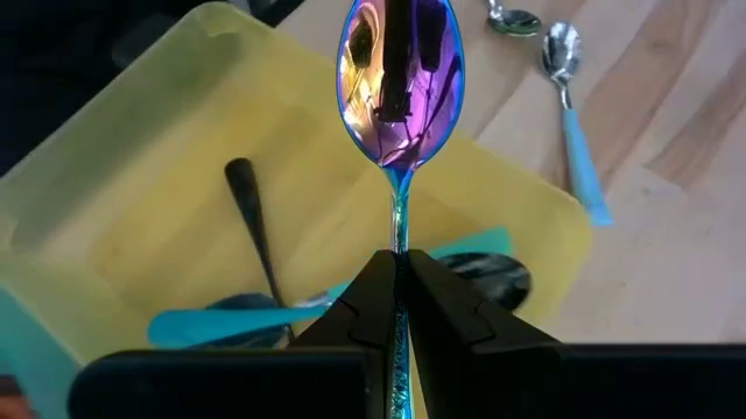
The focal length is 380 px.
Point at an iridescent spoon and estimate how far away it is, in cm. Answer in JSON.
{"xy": [400, 80], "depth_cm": 9.3}
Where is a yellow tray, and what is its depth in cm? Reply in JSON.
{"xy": [141, 199], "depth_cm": 25.9}
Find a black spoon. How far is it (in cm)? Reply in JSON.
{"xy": [243, 186], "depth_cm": 25.4}
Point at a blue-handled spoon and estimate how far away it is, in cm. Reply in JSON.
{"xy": [570, 128], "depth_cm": 25.2}
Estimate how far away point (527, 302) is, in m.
0.221
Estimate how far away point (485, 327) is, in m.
0.065
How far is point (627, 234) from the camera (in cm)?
23.1
